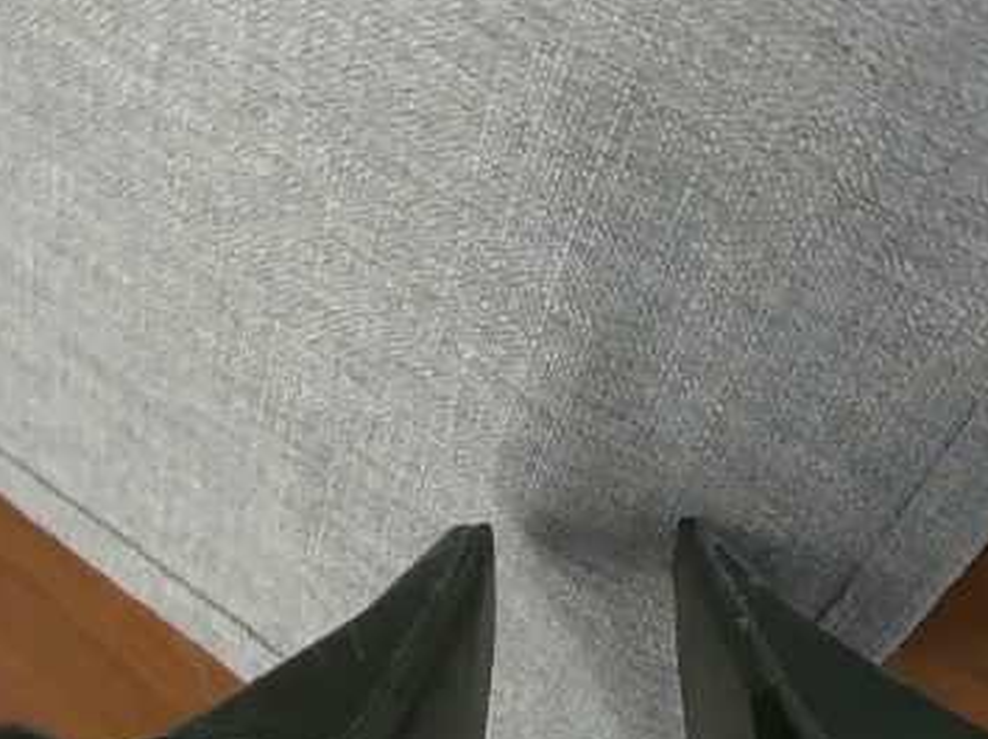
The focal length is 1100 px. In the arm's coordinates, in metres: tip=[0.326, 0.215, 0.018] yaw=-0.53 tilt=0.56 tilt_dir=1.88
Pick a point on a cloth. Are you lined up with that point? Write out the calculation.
Cloth: pixel (325, 149)
Going straight down, the gripper lands at: (602, 522)
Error right in the picture ≈ -0.041 m
Error up in the picture ≈ 0.048 m
Picture right, in the arm's axes = (cos(yaw), sin(yaw)) = (cos(-0.53), sin(-0.53)) = (0.863, -0.506)
Picture up, in the arm's axes = (-sin(yaw), cos(yaw)) = (0.506, 0.863)
Move = error right × picture right + error up × picture up = -0.041 × (0.863, -0.506) + 0.048 × (0.506, 0.863) = (-0.011, 0.062) m
Goal = tip + move = (0.326, 0.215) + (-0.011, 0.062) = (0.315, 0.277) m
Distance to move = √((-0.011)² + 0.062²) = 0.063 m
Lined up (within 0.02 m)? 0.063 ≥ 0.02, so no
